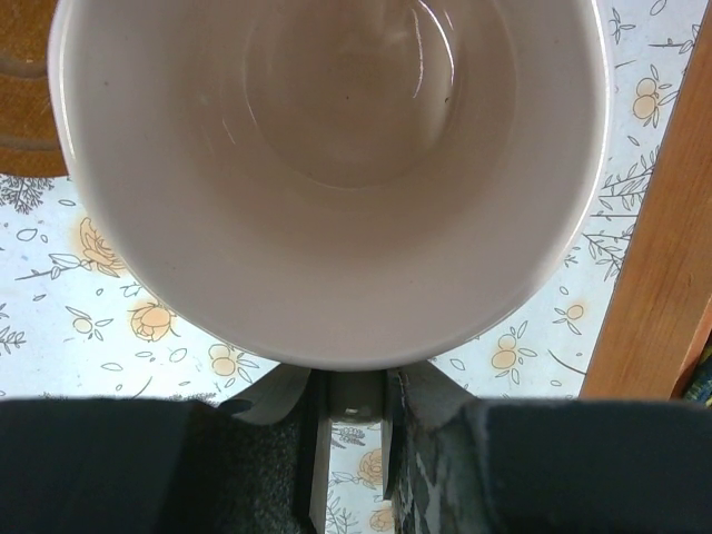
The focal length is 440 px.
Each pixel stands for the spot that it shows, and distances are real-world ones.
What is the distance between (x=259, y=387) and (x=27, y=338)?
166mm

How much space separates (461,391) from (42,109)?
0.170 metres

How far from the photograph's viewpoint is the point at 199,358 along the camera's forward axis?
0.666 ft

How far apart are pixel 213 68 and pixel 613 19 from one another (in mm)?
161

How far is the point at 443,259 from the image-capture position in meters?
0.094

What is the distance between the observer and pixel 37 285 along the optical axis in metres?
0.183

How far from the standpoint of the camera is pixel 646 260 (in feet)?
0.642

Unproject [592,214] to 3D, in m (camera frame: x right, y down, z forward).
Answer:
(0.107, -0.027, 0.200)

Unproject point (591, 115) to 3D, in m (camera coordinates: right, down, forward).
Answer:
(0.039, -0.027, 0.073)

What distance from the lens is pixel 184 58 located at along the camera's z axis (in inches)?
3.67

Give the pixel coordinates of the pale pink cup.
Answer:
(334, 167)

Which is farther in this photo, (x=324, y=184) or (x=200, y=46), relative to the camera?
(x=324, y=184)

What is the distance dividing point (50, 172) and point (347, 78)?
0.115 meters

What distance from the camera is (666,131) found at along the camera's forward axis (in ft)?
0.622

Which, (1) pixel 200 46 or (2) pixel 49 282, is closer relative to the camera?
(1) pixel 200 46

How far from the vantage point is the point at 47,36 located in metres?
0.147

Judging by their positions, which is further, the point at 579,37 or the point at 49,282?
the point at 49,282

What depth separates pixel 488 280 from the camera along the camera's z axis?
0.271 feet
